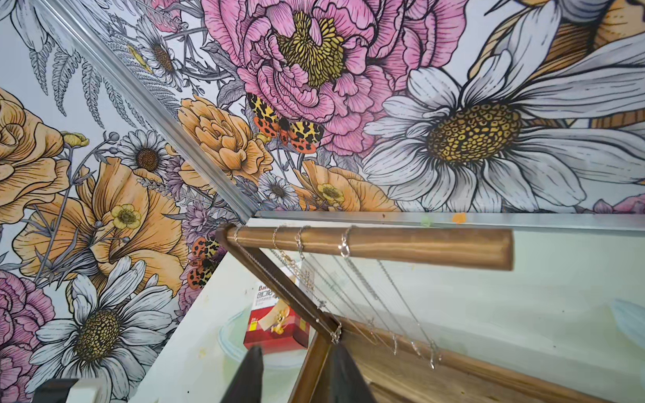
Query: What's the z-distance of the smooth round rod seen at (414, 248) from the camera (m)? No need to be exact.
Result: Somewhere near 0.14 metres.
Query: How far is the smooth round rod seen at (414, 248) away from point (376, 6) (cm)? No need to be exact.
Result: About 26 centimetres, straight-line.
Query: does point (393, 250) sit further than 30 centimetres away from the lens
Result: No.
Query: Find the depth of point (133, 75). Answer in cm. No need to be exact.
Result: Estimated at 58 centimetres.
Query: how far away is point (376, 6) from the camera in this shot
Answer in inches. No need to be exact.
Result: About 11 inches.
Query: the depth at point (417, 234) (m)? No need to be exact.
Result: Estimated at 0.14 metres.
